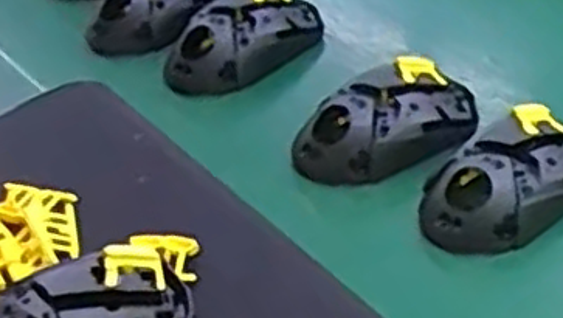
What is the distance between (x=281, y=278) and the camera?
50.2 centimetres

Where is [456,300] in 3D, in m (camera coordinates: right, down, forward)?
(0.094, 0.076, 0.524)

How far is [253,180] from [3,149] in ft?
0.500

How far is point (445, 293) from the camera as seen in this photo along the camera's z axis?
1.730 ft

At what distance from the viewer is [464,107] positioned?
603mm

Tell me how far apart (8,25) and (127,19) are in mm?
128

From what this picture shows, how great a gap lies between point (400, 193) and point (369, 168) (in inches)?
0.99

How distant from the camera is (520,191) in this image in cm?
52.2

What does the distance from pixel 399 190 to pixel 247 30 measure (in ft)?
0.548

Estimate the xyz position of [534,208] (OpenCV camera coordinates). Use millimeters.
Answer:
(137, 27, 525)

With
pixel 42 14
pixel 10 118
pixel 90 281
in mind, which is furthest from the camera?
pixel 42 14

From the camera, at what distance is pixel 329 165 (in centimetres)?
57.5

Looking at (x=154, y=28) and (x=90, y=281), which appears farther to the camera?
(x=154, y=28)

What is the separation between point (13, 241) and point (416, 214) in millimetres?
220

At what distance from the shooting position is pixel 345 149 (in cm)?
57.2

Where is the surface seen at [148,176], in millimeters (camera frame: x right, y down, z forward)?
(-77, 10, 574)

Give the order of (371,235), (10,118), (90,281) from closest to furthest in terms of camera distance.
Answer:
1. (90,281)
2. (371,235)
3. (10,118)

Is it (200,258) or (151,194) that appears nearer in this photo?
(200,258)

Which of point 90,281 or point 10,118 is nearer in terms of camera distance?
point 90,281

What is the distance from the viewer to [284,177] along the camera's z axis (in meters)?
0.588

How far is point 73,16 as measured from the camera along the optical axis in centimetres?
73.4

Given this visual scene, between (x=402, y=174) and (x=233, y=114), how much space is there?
132 millimetres

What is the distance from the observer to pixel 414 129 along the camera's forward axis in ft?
1.890
